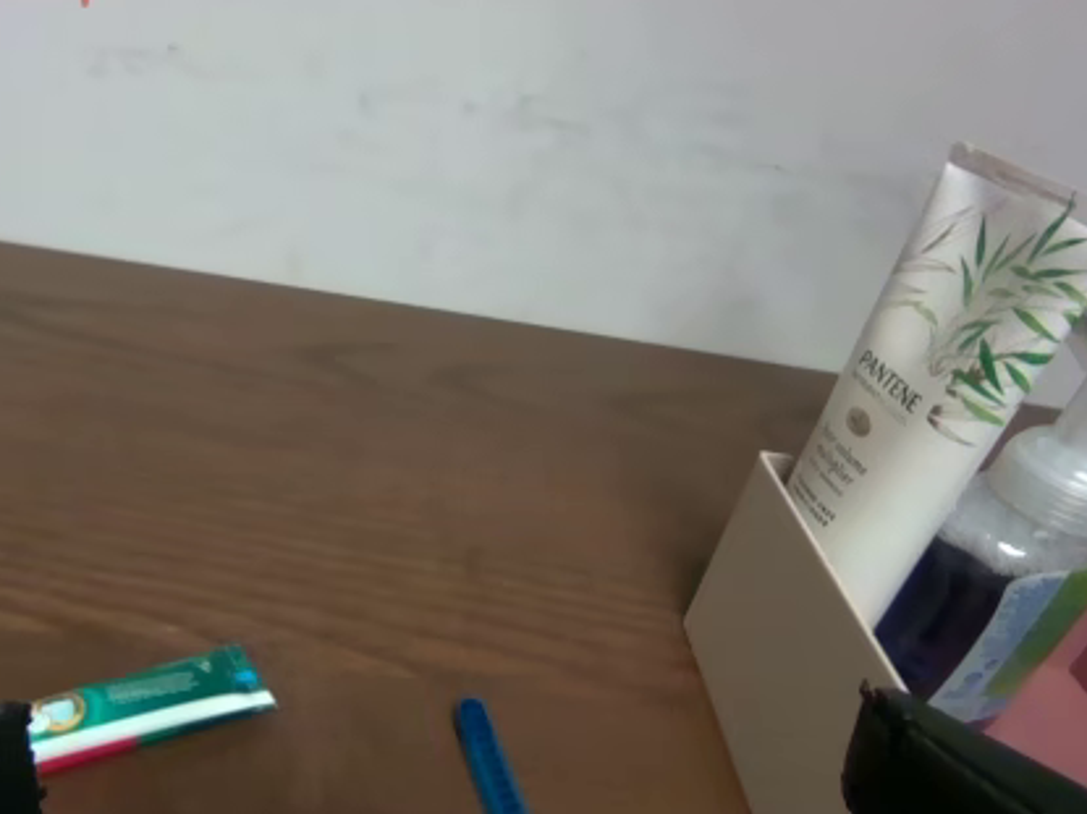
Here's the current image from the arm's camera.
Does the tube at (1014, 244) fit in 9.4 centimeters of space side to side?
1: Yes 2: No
1
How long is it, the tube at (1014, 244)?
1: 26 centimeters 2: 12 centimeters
2
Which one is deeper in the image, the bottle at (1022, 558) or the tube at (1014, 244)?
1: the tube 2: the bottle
2
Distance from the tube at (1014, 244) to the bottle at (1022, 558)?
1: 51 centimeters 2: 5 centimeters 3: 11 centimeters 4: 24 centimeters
3
